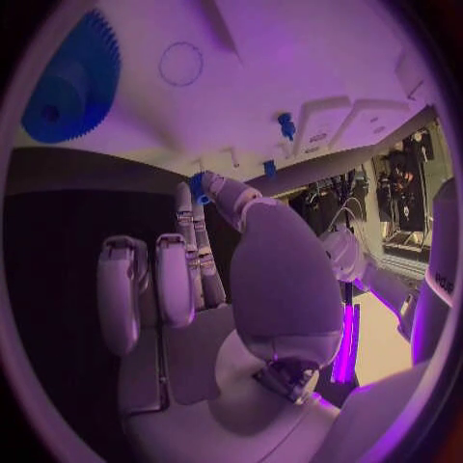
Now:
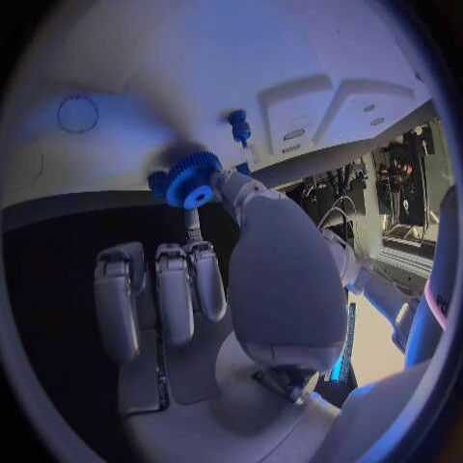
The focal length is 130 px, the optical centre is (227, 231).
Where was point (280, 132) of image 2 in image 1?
[309, 134]
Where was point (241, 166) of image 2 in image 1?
[269, 163]
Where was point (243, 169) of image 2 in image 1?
[270, 166]
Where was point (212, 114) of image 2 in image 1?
[270, 111]
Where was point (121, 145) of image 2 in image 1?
[194, 115]
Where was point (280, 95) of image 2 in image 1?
[317, 106]
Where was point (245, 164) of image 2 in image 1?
[272, 161]
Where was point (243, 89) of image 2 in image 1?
[296, 98]
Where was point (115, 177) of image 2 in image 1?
[165, 151]
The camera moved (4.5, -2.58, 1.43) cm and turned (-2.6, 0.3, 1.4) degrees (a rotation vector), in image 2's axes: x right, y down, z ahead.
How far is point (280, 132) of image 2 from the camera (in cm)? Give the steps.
In image 1: (309, 134)
Lens distortion: too large to triangulate
Depth ≈ 10.4 cm
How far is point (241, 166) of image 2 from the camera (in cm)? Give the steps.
In image 1: (269, 163)
Lens distortion: too large to triangulate
Depth ≈ 18.1 cm
